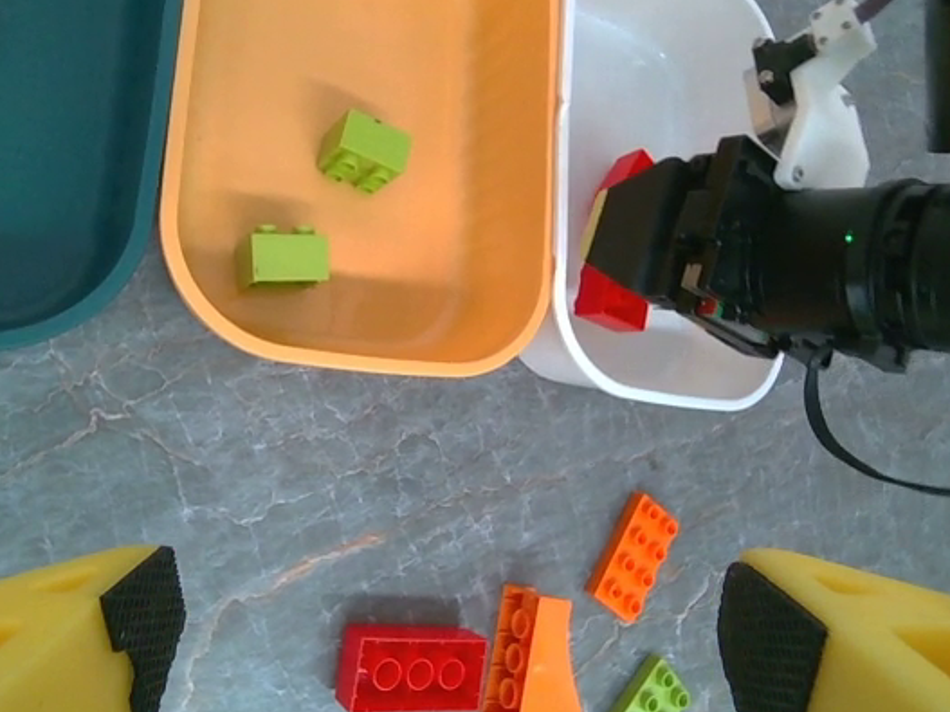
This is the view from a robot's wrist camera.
Question: The orange tub at pixel [401, 2] is the goal: which vertical direction on screen gets the orange curved brick at pixel [532, 694] there?
(A) up (B) down
Answer: (A) up

Question: Need to move the gripper toward the orange curved brick at pixel [532, 694] — which way sideways should it go?
(A) left (B) right
Answer: (B) right

Question: To bring the orange curved brick at pixel [532, 694] over to the white tub at pixel [660, 29], does the robot need to move it down or up in the image?
(A) down (B) up
Answer: (B) up

Question: To reach the white tub at pixel [660, 29], does the orange tub at pixel [401, 2] need to go left or right, judging by the image?
(A) right (B) left
Answer: (A) right

